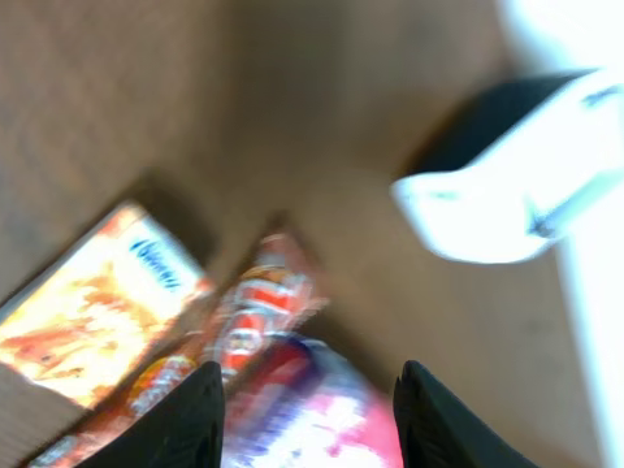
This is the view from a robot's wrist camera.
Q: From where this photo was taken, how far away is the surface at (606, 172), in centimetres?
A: Its depth is about 27.2 cm.
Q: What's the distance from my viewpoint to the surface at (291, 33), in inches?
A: The camera is 8.7 in from the surface at (291, 33).
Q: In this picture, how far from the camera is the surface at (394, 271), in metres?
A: About 0.307 m from the camera.
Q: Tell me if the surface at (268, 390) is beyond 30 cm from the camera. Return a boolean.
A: false
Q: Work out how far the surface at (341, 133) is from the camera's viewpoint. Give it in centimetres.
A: Approximately 25.4 cm.
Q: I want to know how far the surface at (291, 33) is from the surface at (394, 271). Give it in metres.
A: Estimated: 0.173 m.
